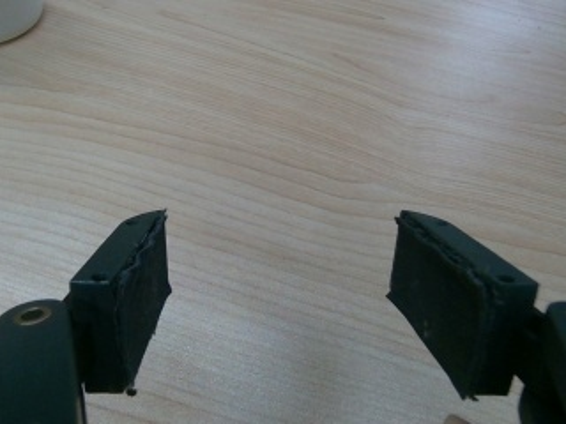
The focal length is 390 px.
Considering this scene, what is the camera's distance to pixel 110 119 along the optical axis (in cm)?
17.9

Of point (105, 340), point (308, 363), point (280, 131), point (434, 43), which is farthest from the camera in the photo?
point (434, 43)

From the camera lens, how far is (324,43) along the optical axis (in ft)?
0.786

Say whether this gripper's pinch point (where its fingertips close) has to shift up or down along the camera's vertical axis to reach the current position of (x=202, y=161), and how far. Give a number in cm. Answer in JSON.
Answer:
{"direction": "up", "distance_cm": 3.1}

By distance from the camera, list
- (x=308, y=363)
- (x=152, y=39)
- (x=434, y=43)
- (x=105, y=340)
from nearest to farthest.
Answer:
(x=105, y=340)
(x=308, y=363)
(x=152, y=39)
(x=434, y=43)

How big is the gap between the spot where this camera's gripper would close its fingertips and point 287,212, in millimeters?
51

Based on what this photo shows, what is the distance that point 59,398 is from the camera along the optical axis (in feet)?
0.152

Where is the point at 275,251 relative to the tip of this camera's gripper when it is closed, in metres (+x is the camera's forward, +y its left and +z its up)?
(0.038, 0.001, -0.007)

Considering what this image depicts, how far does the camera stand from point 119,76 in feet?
0.646

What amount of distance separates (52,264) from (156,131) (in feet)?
0.253

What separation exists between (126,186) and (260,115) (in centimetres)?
7.6

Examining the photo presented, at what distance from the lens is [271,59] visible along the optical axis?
0.223 meters

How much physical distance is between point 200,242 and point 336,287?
5.5 cm

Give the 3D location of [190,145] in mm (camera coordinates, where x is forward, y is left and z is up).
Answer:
(176, 44, 31)

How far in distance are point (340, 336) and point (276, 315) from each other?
0.023 metres

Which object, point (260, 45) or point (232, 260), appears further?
point (260, 45)

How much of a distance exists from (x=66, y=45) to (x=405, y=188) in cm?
19.9

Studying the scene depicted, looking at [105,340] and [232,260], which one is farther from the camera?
[232,260]

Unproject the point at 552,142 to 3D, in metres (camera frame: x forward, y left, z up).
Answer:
(0.214, -0.140, 0.037)

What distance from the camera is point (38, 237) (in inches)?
5.44

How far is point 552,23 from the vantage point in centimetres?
28.8

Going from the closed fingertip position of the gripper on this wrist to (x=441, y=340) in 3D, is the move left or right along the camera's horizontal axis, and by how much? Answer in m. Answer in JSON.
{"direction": "right", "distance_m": 0.037}

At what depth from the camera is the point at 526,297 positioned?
2.82 inches

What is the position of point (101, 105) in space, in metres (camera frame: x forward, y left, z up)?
(0.183, 0.091, 0.054)

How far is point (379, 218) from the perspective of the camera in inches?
6.63

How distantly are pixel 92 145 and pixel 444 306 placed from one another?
15.5cm

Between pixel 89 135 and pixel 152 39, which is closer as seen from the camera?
pixel 89 135
